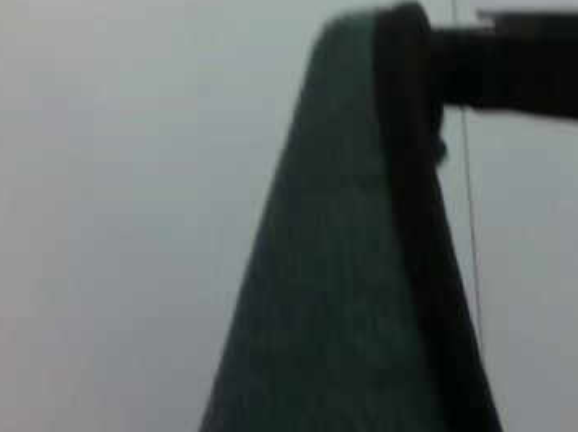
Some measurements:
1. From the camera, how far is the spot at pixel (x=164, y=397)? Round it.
Around 48 centimeters.
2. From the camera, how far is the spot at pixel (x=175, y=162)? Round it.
Around 49 centimeters.
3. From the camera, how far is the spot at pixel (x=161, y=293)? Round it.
Around 48 centimeters.
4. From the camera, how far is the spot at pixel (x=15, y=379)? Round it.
Around 44 centimeters.
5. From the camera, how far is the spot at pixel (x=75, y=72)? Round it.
Around 47 centimeters.
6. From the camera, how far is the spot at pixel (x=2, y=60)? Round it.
Around 45 centimeters.
